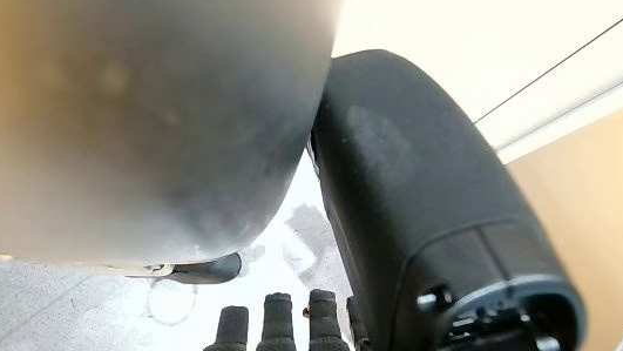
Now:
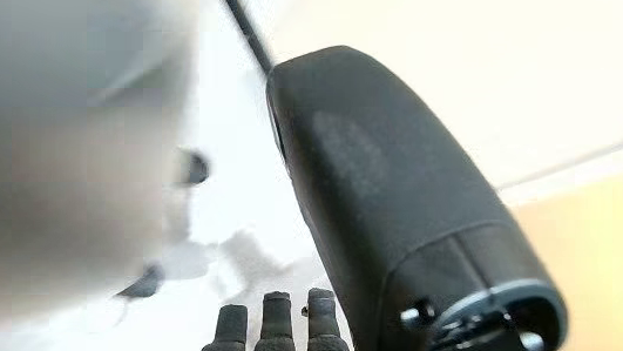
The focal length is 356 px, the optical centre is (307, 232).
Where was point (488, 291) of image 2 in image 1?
on the gripper
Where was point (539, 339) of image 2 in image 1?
on the gripper
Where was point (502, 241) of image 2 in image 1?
on the gripper
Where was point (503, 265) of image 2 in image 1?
on the gripper
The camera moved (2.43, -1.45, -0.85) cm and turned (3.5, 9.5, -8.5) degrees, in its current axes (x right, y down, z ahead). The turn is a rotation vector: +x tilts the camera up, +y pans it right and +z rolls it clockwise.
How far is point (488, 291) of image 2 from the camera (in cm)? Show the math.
Same point in image 1: it moves with the camera, so can't triangulate
Depth by eye ≈ 4.3 cm
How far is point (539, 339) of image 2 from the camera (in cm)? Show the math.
Same point in image 1: it moves with the camera, so can't triangulate
Depth by eye ≈ 5.1 cm
